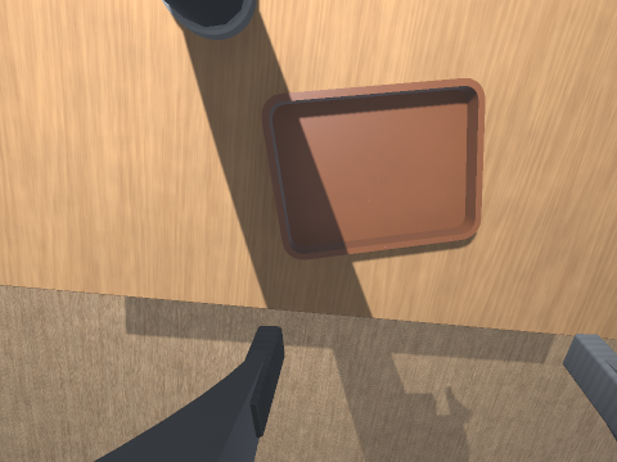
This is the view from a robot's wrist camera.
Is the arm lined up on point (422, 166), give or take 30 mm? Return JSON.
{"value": false}
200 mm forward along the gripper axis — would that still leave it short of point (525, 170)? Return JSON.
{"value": true}
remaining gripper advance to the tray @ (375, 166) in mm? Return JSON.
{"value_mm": 288}
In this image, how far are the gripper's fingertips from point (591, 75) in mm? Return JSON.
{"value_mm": 441}
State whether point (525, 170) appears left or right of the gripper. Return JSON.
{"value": "right"}
